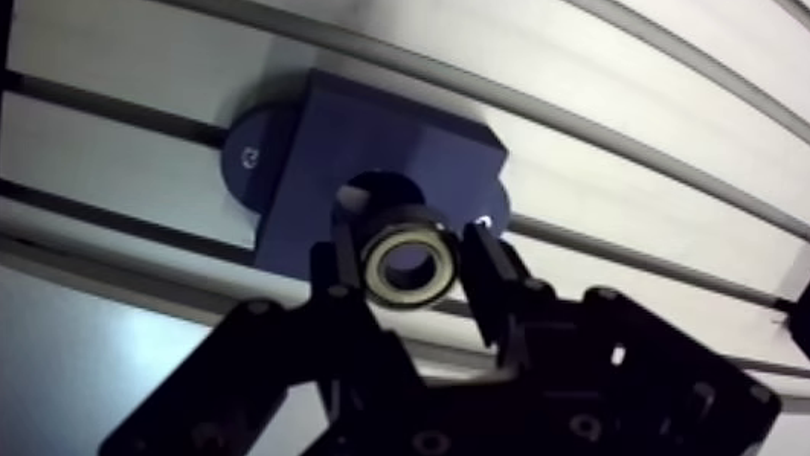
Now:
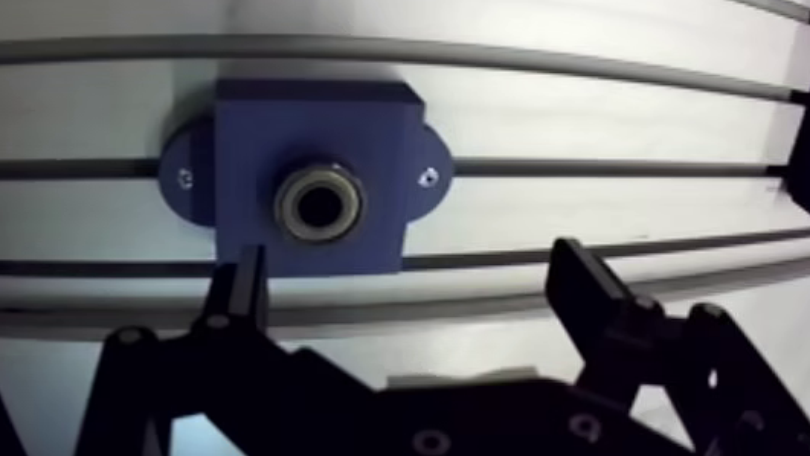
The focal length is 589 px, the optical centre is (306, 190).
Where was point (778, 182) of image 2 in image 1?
[783, 316]
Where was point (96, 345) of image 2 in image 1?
[101, 300]
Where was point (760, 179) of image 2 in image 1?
[768, 309]
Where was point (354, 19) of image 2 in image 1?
[464, 51]
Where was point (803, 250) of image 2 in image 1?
[787, 388]
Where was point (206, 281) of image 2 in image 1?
[233, 266]
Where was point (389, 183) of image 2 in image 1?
[453, 220]
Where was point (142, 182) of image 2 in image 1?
[204, 149]
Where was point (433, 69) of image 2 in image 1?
[518, 121]
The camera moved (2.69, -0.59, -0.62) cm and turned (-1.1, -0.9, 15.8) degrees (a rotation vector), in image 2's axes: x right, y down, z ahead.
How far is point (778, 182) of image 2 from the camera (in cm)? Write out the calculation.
In image 1: (783, 316)
Lens distortion: too large to triangulate
Depth ≈ 28.4 cm
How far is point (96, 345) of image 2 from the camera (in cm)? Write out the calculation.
In image 1: (101, 300)
Lens distortion: too large to triangulate
Depth ≈ 25.4 cm
